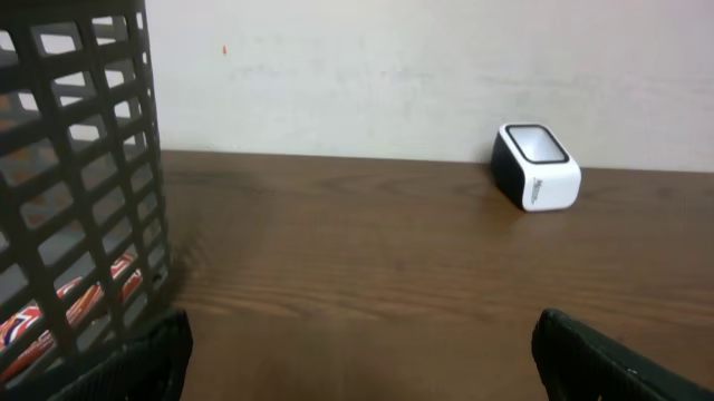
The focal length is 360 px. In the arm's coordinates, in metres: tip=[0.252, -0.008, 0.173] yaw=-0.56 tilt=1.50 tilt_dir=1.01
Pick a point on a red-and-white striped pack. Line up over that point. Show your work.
Red-and-white striped pack: pixel (86, 301)
Spot straight below the gripper: below the image
Gap right in the image: about -0.149 m
Gap up in the image: about 0.080 m
Image right, in the arm's axes = (cos(yaw), sin(yaw)) = (cos(-0.56), sin(-0.56)) = (0.847, -0.531)
Image up, in the arm's axes = (-sin(yaw), cos(yaw)) = (0.531, 0.847)
Move = gap right * image right + gap up * image up = -0.149 * (0.847, -0.531) + 0.080 * (0.531, 0.847) = (-0.084, 0.147) m
New position = tip + move = (0.252, -0.008) + (-0.084, 0.147) = (0.168, 0.139) m
Length of the move = sqrt((-0.084)^2 + 0.147^2) = 0.169 m
Lined up before the move (within 0.02 m)? 0.169 >= 0.02, so no
